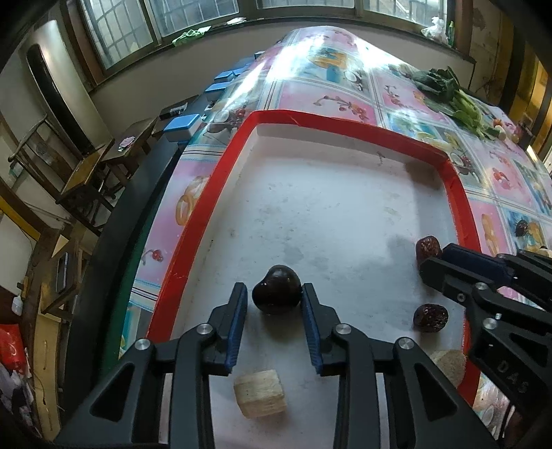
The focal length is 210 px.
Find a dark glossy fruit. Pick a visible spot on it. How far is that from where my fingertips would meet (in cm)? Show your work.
Where the fingertips would meet: pixel (273, 289), depth ≈ 13.1 cm
Dark glossy fruit: pixel (276, 293), depth ≈ 11.0 cm
Forward = object depth - fingertip depth = 11.0 - 13.1 = -2.1 cm
Right of the fingertips ≈ 0.2 cm
Down from the fingertips ≈ -0.3 cm
Total distance = √(forward² + right² + down²) = √((-2.1)² + 0.2² + (-0.3)²) = 2.1 cm
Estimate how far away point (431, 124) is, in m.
0.222
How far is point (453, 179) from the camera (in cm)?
13.9
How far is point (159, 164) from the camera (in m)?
0.226
